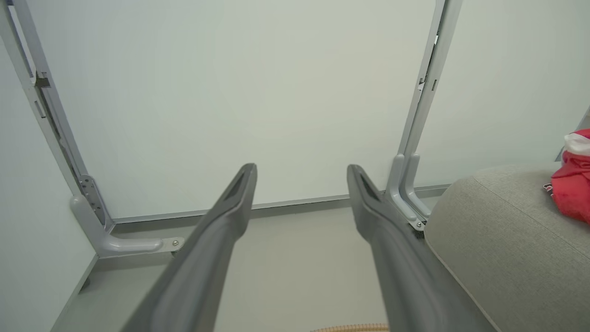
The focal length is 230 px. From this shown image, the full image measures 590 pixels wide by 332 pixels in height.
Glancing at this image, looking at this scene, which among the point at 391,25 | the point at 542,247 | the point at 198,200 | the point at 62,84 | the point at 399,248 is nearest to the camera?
the point at 399,248

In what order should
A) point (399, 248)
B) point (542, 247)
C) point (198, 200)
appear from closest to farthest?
point (399, 248)
point (542, 247)
point (198, 200)

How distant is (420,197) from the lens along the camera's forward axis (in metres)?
0.901

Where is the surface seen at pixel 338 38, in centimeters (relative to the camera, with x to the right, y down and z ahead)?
(11.2, -31.3, 58.1)

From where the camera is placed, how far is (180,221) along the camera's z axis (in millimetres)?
771

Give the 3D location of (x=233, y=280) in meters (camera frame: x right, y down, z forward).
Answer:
(-0.167, 0.325, 0.603)

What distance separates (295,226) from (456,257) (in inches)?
18.24

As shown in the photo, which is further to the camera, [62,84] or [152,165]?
[152,165]

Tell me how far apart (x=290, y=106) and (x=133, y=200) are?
0.534 metres

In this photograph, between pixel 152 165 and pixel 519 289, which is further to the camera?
pixel 152 165

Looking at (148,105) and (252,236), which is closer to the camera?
(148,105)

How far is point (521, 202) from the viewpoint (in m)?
0.420

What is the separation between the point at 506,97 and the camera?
2.621 feet

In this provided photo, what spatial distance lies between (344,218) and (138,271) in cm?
66.1

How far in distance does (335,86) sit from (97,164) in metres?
0.674

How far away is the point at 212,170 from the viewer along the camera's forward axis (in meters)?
0.666

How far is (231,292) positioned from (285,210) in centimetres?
34.8

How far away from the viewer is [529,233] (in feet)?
1.253

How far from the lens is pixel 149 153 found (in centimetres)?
59.9

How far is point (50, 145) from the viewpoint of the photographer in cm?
42.8

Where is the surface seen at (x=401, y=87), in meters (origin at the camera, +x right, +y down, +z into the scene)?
(0.325, -0.221, 0.689)

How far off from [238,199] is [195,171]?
632mm

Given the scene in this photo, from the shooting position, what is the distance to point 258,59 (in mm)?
559
